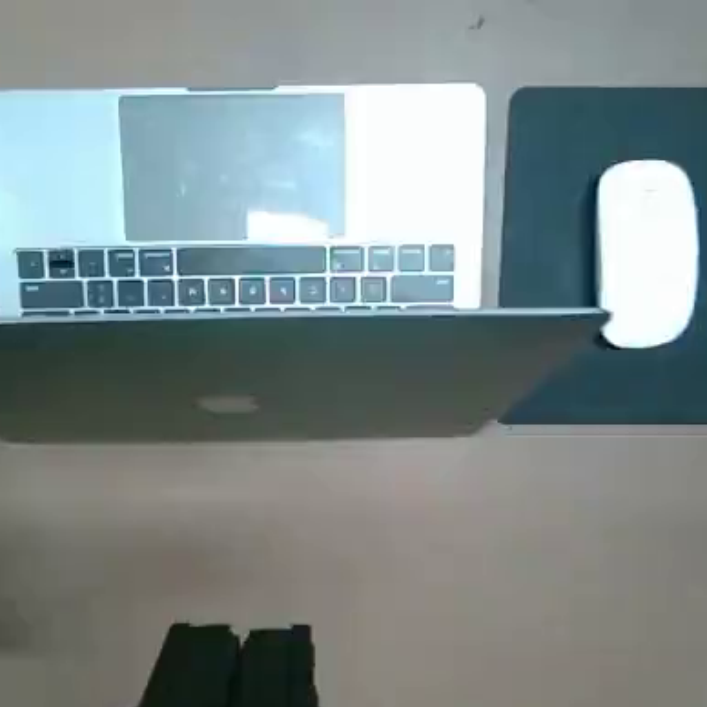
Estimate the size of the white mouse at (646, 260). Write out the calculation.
Real size ≈ 11.1 cm
Opposite edges: (646, 161), (646, 347)
Apparent size = 347 - 161 = 186 px
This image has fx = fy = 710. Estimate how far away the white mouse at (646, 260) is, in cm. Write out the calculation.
Distance = focal length * real size / apparent size = 710 * 11.1 / 186 = 42.4 cm
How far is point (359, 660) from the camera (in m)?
0.49
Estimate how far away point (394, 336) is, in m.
0.27
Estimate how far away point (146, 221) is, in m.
0.44
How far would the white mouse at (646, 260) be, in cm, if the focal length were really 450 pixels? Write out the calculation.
Distance = focal length * real size / apparent size = 450 * 11.1 / 186 = 26.9 cm
